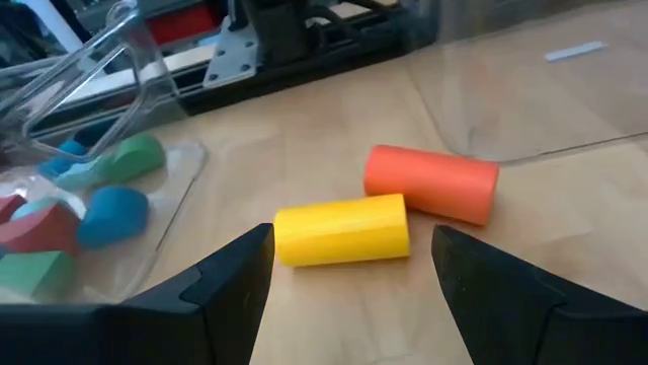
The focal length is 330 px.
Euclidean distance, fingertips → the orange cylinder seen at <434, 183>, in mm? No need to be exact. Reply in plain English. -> The orange cylinder seen at <434, 183> lies roughly 62 millimeters from the fingertips.
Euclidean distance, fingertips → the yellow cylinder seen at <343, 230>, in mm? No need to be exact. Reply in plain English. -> The yellow cylinder seen at <343, 230> lies roughly 38 millimeters from the fingertips.
